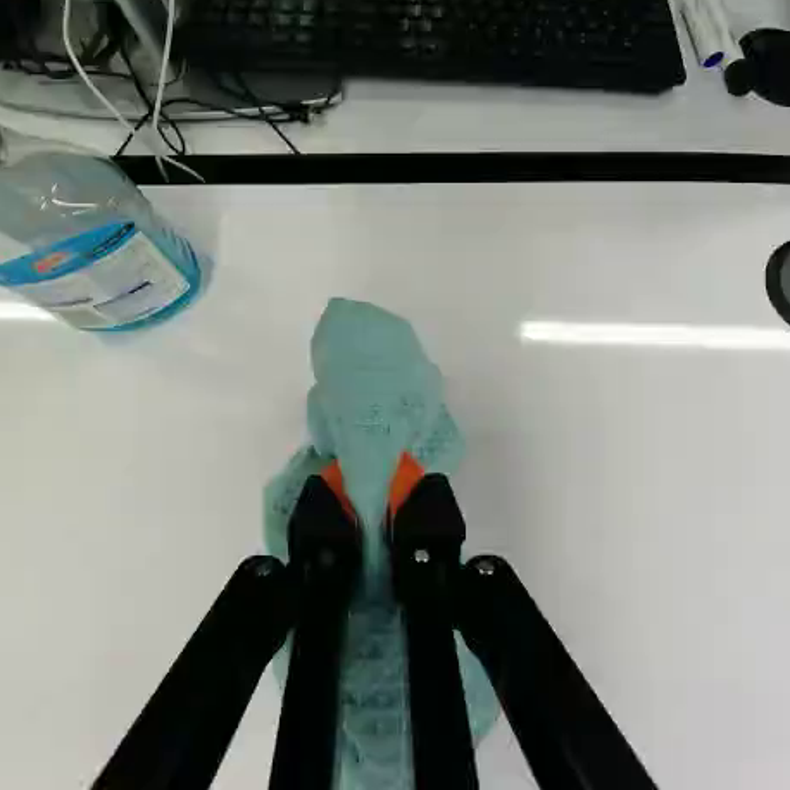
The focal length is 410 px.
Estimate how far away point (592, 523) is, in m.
0.308
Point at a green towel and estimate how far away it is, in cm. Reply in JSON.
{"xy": [376, 397], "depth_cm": 14.2}
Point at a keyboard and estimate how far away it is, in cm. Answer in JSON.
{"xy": [407, 21], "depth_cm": 35.0}
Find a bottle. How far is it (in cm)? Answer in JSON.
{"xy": [28, 213], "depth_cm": 21.8}
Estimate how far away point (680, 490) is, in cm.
30.9
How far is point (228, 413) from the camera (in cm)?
33.3
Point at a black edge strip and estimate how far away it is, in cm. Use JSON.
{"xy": [499, 168], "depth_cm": 36.5}
